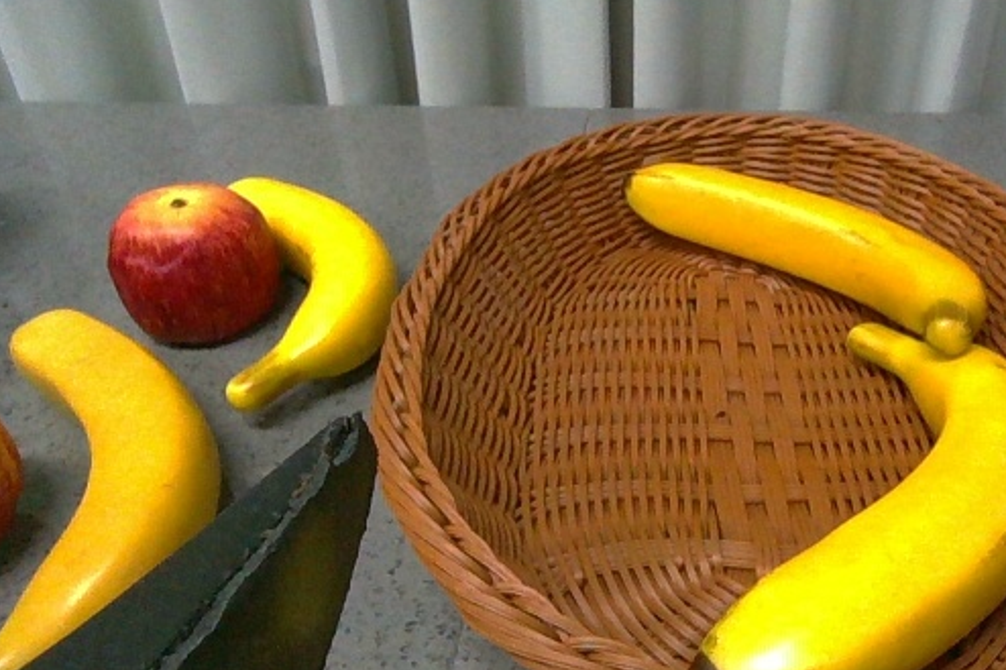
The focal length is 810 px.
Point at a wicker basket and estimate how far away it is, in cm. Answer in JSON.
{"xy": [622, 416], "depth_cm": 31.9}
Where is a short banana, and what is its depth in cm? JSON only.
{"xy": [876, 599], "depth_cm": 20.6}
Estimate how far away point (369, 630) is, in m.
0.252
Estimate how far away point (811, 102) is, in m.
0.649
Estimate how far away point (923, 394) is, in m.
0.298
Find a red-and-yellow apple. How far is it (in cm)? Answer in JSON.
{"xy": [192, 247], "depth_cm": 35.0}
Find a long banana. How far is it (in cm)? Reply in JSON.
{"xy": [803, 233], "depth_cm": 37.2}
